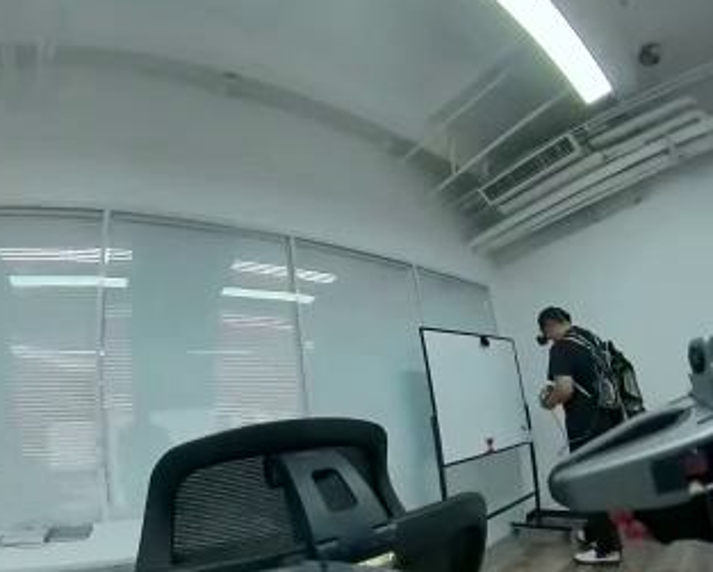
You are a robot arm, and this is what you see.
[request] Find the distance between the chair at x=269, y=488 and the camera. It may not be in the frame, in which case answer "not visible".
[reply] 0.9 ft
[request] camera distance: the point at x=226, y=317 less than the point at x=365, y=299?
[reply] yep
